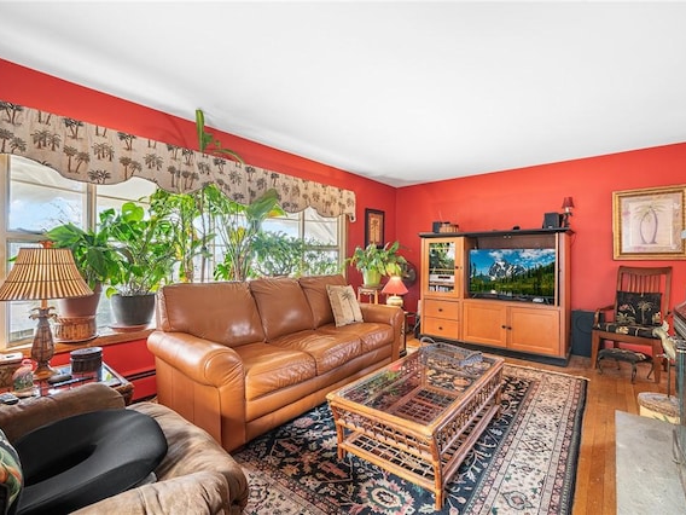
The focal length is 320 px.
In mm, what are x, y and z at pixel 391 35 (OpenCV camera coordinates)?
(274, -1233, 1801)

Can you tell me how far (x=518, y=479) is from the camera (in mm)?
1677

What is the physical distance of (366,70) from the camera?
6.99 ft

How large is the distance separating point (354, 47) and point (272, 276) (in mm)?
2433

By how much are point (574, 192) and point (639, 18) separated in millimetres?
2617

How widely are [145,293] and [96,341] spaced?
0.47 m

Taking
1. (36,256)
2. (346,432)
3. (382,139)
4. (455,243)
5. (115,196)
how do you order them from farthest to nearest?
(455,243) > (382,139) > (115,196) > (346,432) > (36,256)

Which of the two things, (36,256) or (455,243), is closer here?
(36,256)

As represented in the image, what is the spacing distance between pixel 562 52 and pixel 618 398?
2.63 m

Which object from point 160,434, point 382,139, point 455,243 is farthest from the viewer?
point 455,243

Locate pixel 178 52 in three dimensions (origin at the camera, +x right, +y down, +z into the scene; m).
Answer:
(-1.00, -1.24, 1.99)

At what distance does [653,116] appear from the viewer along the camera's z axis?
2706 mm

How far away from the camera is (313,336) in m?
2.69

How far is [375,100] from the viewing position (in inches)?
99.7

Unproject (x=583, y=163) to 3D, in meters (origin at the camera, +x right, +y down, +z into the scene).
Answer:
(2.87, -1.11, 3.81)

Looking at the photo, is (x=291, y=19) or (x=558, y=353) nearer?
(x=291, y=19)

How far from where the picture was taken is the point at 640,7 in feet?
5.11

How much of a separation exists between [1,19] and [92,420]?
7.01 feet

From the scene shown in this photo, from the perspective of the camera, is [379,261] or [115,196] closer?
[115,196]

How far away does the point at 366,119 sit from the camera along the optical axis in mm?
2869

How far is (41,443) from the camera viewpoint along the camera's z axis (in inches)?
40.0

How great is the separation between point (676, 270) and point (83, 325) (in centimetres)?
537

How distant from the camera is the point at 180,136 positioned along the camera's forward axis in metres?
2.90
